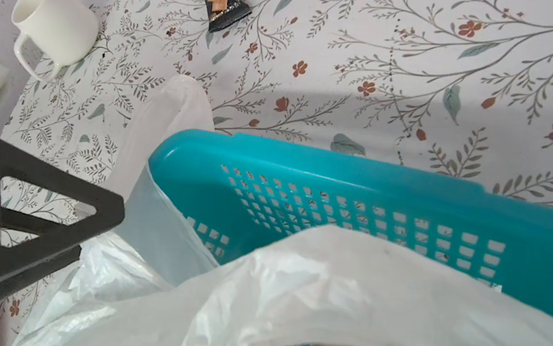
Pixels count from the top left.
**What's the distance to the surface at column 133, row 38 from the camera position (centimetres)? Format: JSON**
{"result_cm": 51.0}

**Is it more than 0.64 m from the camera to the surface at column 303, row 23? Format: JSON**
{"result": false}

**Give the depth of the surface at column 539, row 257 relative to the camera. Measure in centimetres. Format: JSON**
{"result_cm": 16.2}

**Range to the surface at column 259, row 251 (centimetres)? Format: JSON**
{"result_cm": 11.9}

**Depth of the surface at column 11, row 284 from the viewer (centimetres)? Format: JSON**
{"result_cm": 17.7}

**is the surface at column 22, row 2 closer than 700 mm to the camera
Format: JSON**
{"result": true}

